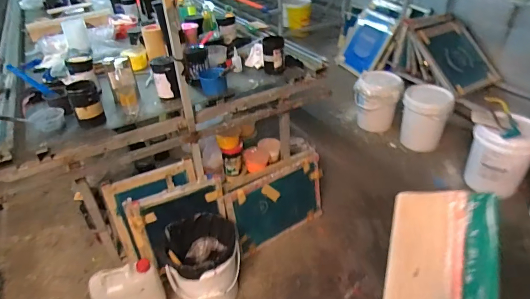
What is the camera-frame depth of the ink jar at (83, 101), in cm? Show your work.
Edges: (80, 80), (93, 127)
Real size across the view ~ 19.2 cm
Apparent size = sqrt((93 - 80)**2 + (127 - 80)**2) = 49 px
Focal length ~ 360 px
Distance = focal length * real size / apparent size = 360 * 19.2 / 49 = 141.1 cm
